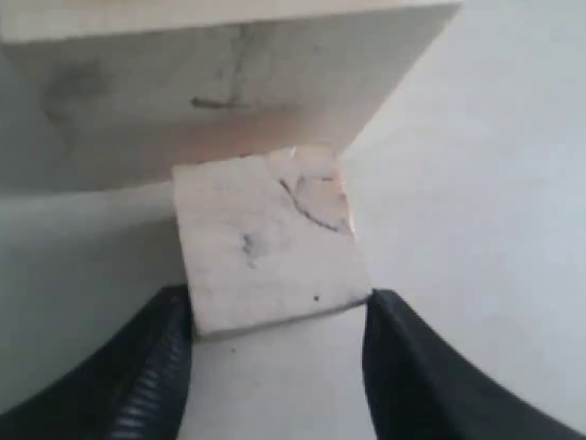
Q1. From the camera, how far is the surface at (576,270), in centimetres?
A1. Approximately 17.2 centimetres

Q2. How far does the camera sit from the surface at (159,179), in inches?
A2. Approximately 6.0 inches

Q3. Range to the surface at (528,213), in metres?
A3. Approximately 0.174 metres

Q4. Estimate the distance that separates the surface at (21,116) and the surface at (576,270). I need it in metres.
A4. Approximately 0.179 metres

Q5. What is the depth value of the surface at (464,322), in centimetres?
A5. Approximately 16.2 centimetres

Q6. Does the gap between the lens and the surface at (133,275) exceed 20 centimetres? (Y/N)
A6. N

